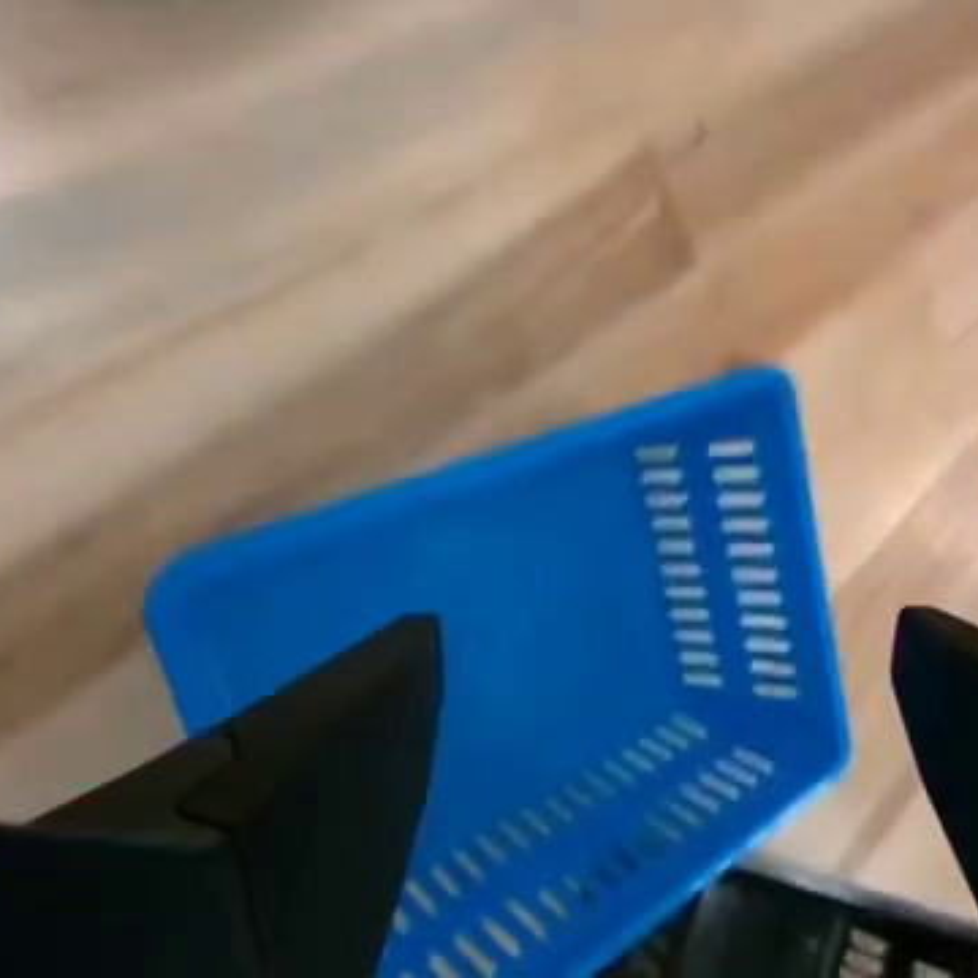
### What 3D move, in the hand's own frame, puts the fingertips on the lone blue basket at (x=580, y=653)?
Left 0.5 in, down 2.8 in, forward 4.8 in

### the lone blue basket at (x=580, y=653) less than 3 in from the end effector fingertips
No

